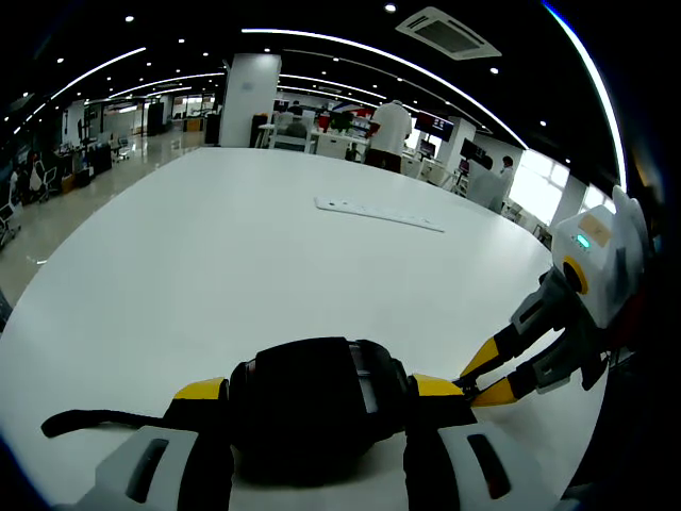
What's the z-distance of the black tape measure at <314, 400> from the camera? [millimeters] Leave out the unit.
64
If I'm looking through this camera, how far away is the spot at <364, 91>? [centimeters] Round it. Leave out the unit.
462
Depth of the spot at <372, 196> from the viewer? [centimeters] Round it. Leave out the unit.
48
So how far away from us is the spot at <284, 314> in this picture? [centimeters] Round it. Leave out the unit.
19
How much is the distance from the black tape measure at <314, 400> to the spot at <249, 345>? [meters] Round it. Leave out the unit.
0.11
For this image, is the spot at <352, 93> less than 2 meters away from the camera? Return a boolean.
False
